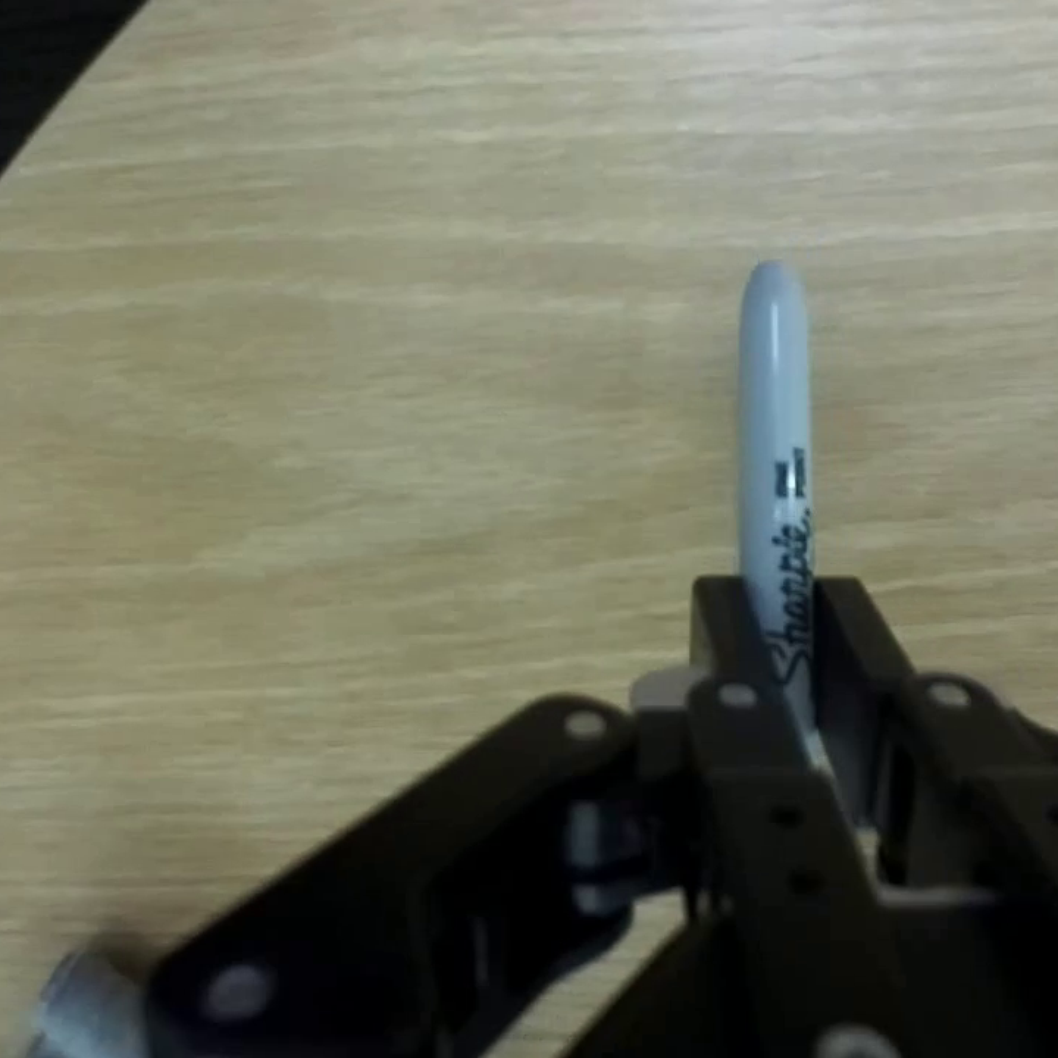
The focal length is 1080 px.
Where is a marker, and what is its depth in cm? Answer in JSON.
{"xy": [772, 412], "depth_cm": 16.9}
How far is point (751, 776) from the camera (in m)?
0.10
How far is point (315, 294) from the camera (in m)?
0.20
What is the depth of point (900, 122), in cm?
18.9
